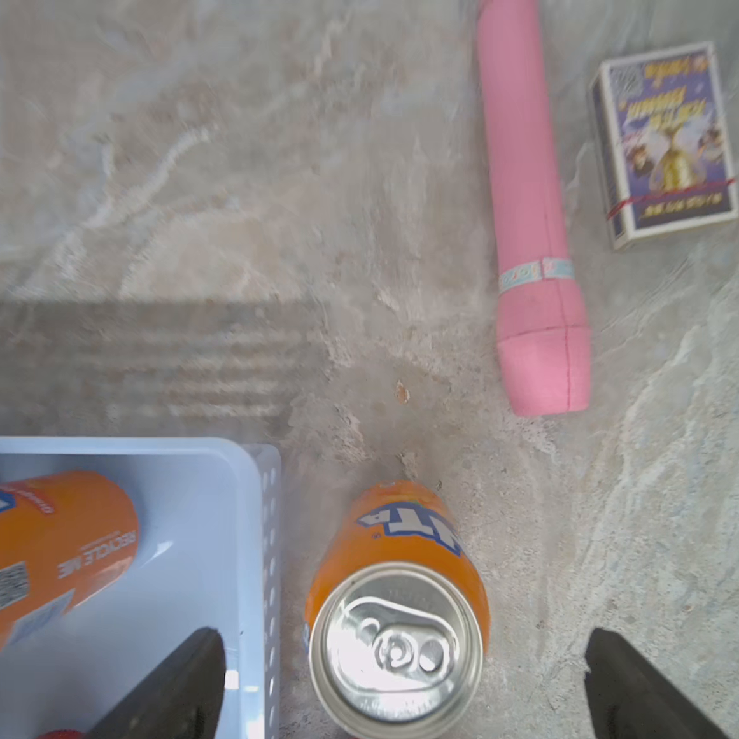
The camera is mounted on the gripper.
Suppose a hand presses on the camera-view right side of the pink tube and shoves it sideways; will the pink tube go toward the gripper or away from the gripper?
Toward the gripper

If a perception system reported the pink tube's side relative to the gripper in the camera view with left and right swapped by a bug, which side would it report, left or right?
Left

